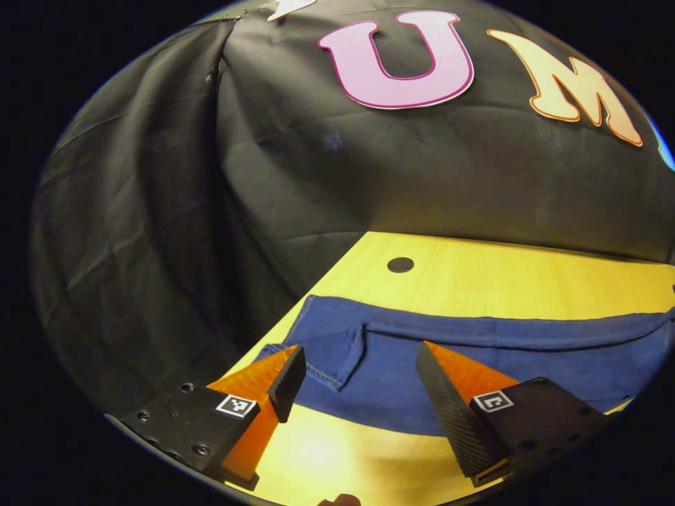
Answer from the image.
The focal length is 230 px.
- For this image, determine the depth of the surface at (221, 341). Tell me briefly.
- The depth of the surface at (221, 341) is 62.5 cm.
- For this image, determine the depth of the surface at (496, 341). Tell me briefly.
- The depth of the surface at (496, 341) is 21.2 cm.
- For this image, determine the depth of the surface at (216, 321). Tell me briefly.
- The depth of the surface at (216, 321) is 62.2 cm.
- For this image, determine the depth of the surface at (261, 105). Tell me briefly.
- The depth of the surface at (261, 105) is 45.1 cm.
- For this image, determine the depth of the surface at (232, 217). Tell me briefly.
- The depth of the surface at (232, 217) is 67.3 cm.
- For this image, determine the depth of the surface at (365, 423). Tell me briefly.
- The depth of the surface at (365, 423) is 17.7 cm.
